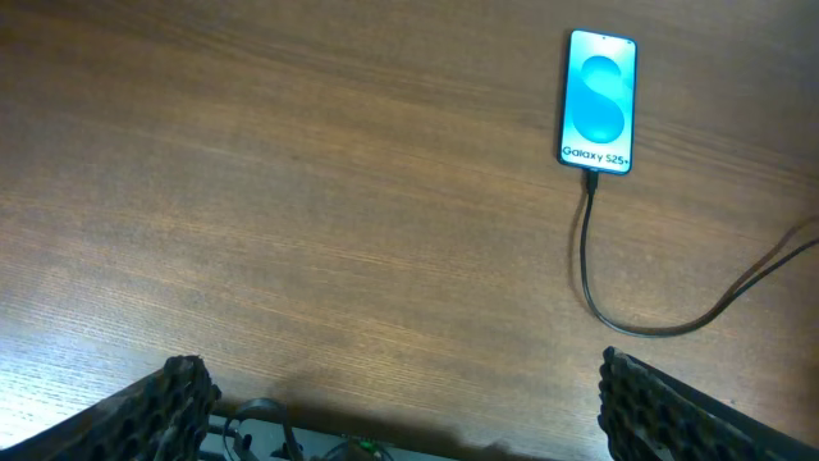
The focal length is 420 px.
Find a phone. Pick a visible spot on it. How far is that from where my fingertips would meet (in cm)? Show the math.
Where the fingertips would meet: pixel (406, 378), depth ≈ 9.5 cm
Phone: pixel (602, 63), depth ≈ 43.9 cm
Ahead = object depth - fingertip depth = 43.9 - 9.5 = 34.4 cm
Right of the fingertips ≈ 20.5 cm
Down from the fingertips ≈ -21.2 cm
Distance = √(ahead² + right² + down²) = √(34.4² + 20.5² + (-21.2)²) = 45.3 cm
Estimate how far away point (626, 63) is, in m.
0.44
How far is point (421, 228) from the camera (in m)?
0.39
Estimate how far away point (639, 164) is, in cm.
42.7
